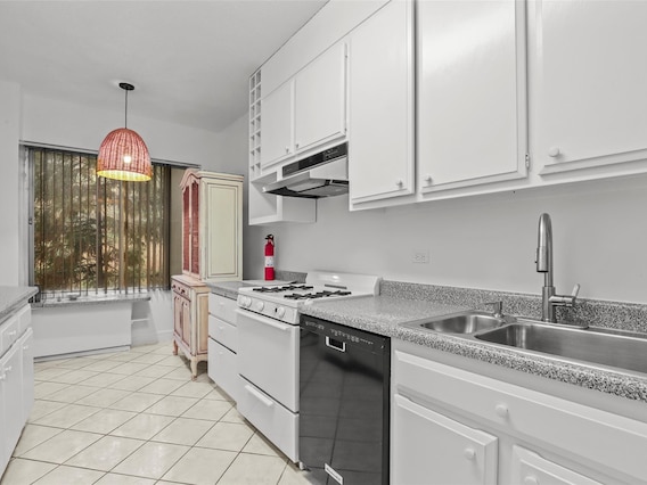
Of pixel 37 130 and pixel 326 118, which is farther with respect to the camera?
pixel 37 130

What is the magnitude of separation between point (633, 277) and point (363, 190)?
117 cm

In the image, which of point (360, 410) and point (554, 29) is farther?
point (360, 410)

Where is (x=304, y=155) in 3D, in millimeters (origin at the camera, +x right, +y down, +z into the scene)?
(-122, -572, 2413)

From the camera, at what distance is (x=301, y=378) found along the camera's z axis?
1.83 meters

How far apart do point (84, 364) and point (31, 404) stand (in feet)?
4.36

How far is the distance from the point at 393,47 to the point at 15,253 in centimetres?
370

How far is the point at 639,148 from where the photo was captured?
996 millimetres

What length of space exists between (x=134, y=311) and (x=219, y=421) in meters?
2.39

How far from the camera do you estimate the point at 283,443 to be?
1956mm

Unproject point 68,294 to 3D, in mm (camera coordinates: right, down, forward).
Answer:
(-2675, 545, 3946)

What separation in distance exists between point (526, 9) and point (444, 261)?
1124mm

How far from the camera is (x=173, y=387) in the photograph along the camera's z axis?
3096 mm

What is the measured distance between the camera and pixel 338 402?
5.26ft

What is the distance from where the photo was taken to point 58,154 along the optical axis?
387cm

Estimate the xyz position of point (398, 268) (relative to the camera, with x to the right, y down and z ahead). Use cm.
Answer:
(45, 15, 219)

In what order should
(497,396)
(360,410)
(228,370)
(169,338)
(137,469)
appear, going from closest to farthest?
(497,396) → (360,410) → (137,469) → (228,370) → (169,338)

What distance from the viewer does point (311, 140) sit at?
2.32m

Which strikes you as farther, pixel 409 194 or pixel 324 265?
pixel 324 265

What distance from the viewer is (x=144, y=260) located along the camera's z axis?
14.3ft

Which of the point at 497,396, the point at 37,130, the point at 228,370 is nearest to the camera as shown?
the point at 497,396

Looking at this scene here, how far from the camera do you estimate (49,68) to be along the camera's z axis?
3079 mm

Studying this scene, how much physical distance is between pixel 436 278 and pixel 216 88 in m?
2.69
